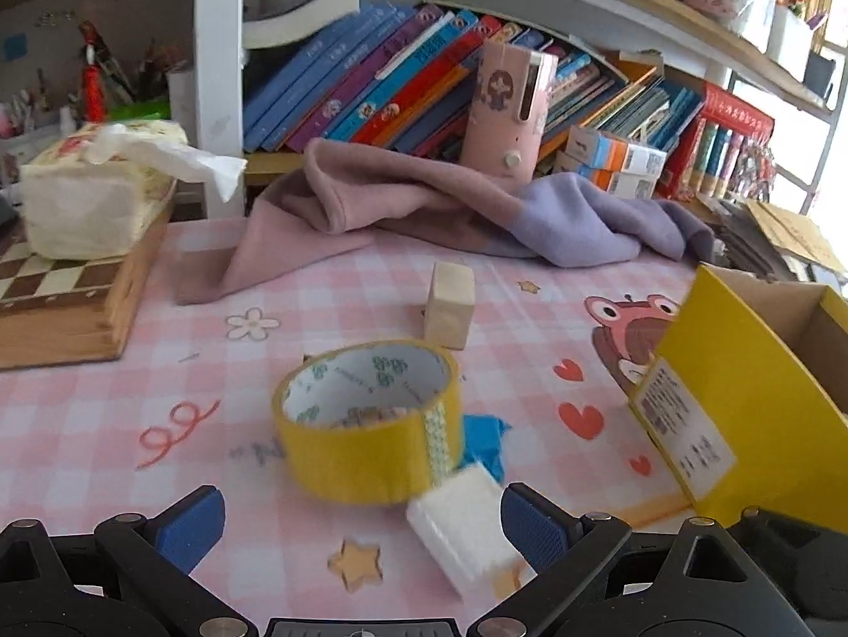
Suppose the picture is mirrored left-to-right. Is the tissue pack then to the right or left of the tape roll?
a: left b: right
b
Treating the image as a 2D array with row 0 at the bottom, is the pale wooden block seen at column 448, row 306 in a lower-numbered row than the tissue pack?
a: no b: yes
b
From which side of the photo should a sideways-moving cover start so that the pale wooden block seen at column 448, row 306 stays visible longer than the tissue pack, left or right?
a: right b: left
b
